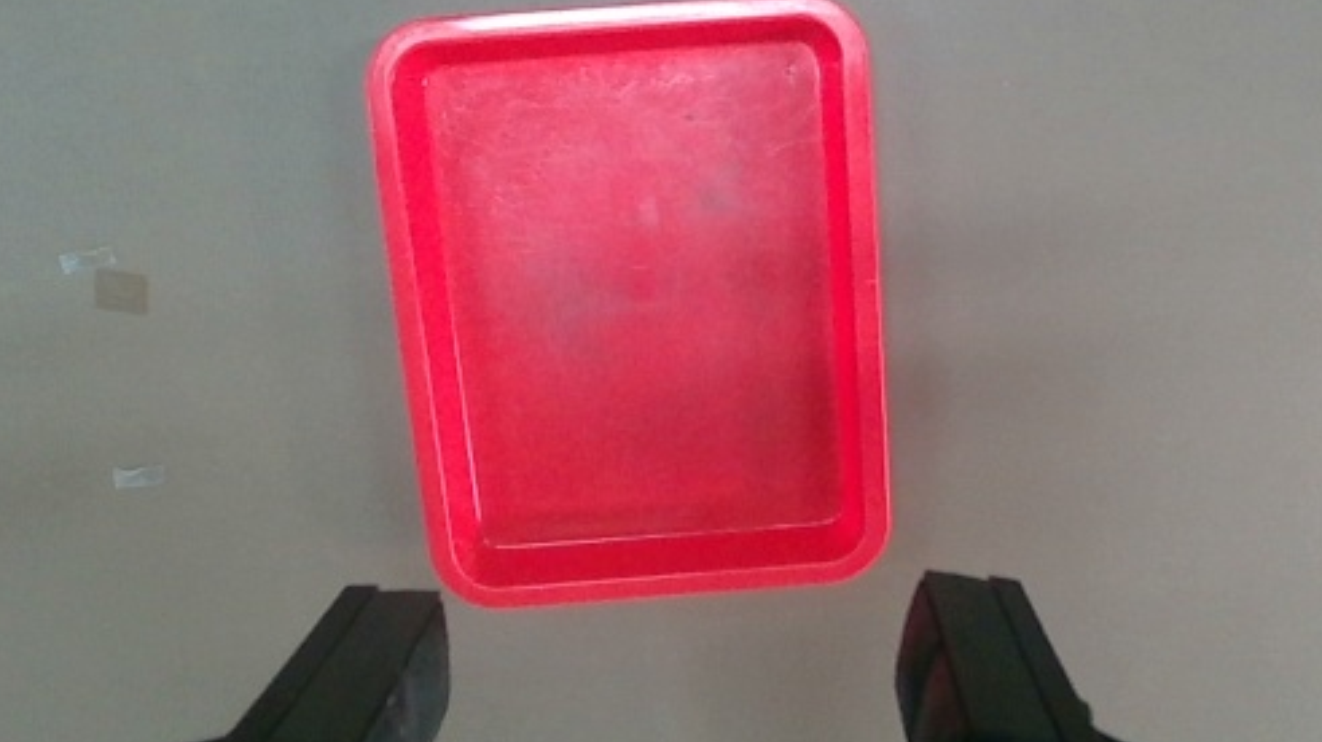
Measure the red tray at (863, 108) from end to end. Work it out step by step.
Actual span ≈ 33.1 cm
Edge pixels: (613, 9), (654, 596)
Span in the image = √((654 - 613)² + (596 - 9)²) = 588 px
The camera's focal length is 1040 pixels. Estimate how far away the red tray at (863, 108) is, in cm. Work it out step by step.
Depth = focal length · actual span / span in the image = 1040 · 33.1 / 588 = 58.5 cm
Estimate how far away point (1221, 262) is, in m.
0.602
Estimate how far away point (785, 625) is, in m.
0.639
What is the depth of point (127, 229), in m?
0.584
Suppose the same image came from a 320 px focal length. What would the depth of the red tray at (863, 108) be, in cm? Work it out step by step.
Depth = focal length · actual span / span in the image = 320 · 33.1 / 588 = 18.0 cm
